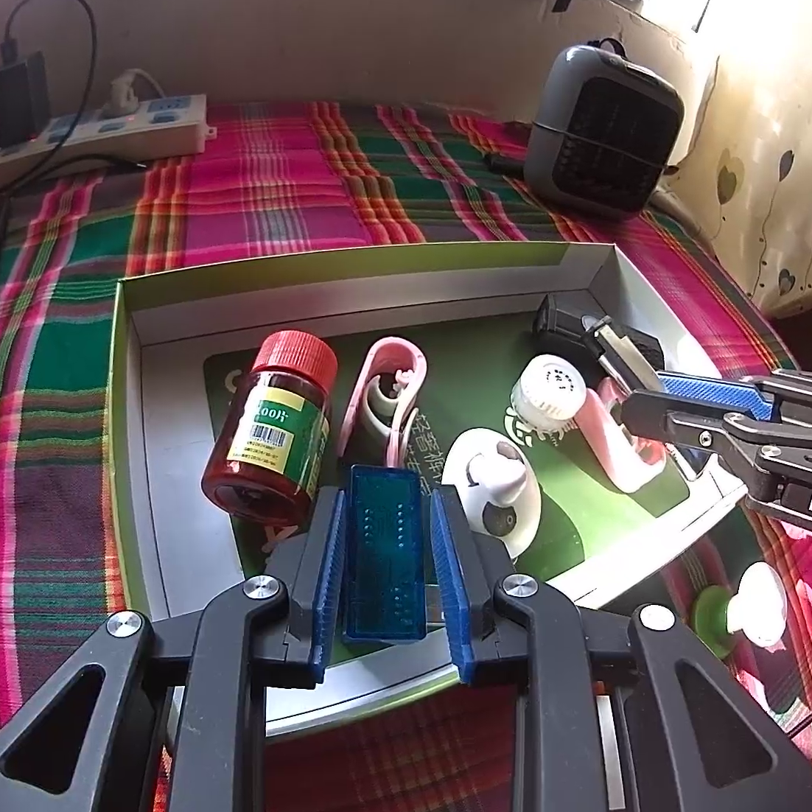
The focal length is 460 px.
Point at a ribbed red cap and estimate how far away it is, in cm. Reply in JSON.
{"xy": [297, 356], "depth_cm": 13.7}
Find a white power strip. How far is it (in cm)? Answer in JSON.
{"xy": [69, 144], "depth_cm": 22.5}
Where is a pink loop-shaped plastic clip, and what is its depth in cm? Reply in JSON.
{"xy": [386, 398], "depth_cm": 15.2}
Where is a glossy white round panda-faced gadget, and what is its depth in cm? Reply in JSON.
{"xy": [493, 486], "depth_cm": 12.7}
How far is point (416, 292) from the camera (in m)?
0.19
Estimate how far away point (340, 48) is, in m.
0.33
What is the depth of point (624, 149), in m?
0.27
